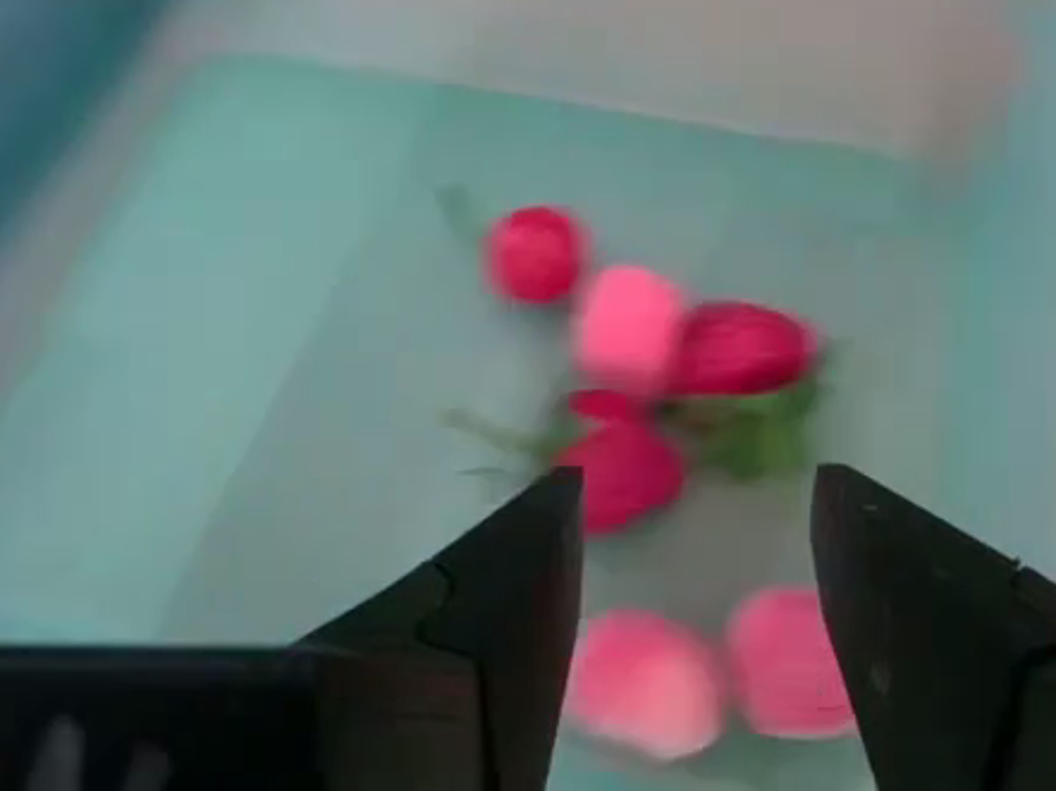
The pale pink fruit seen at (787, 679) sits 14 centimetres from the camera.
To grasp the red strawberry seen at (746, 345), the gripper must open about 3 centimetres.
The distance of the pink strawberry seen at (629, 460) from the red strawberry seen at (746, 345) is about 3 centimetres.
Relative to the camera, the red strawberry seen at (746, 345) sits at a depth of 16 centimetres.
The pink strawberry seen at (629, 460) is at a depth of 16 centimetres.
